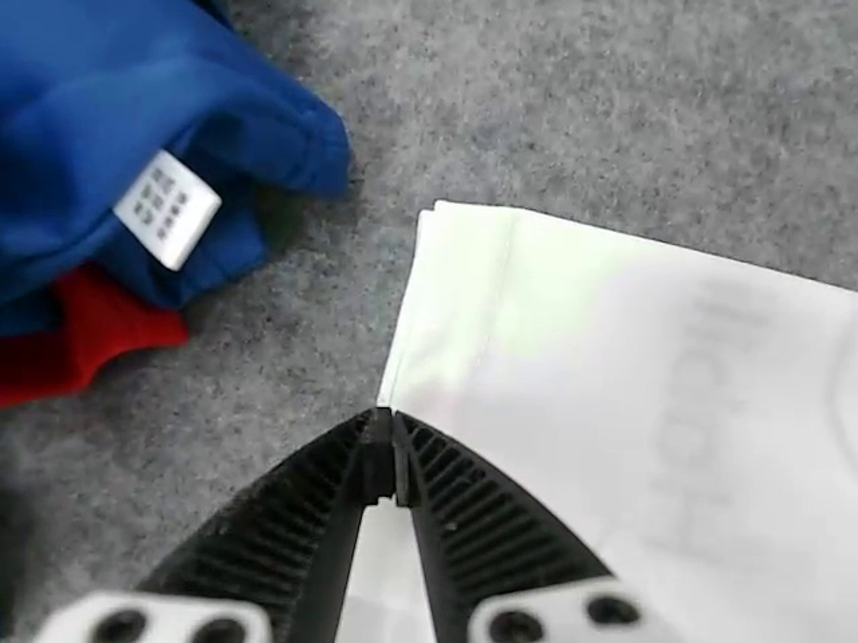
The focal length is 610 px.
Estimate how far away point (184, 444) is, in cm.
14.3
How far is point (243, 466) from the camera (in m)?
0.143
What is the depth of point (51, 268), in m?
0.105
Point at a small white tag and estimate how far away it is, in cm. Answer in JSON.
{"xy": [168, 208], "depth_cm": 9.6}
